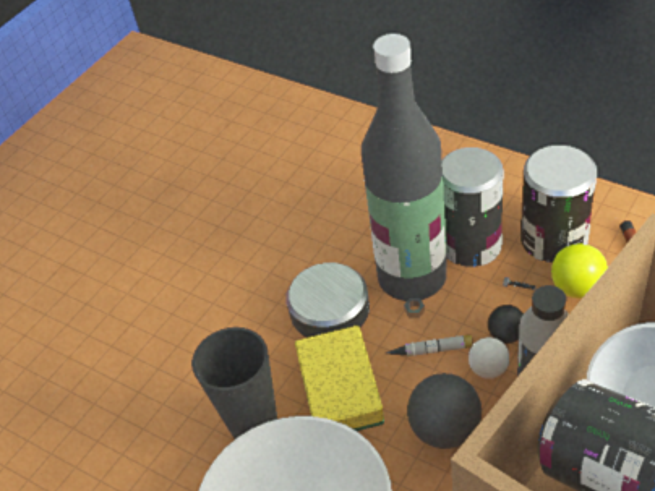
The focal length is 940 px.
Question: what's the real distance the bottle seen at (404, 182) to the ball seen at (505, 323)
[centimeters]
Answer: It's about 17.8 centimeters.

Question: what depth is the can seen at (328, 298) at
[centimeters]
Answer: 96.3 centimeters or so.

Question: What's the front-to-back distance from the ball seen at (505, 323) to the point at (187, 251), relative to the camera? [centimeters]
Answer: Just about 16.8 centimeters.

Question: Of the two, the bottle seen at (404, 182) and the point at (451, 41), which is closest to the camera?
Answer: Closer: the bottle seen at (404, 182)

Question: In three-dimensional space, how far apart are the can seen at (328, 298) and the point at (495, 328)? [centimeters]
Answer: Estimated: 17.3 centimeters.

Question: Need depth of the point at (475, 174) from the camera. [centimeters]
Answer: It's about 93.4 centimeters away.

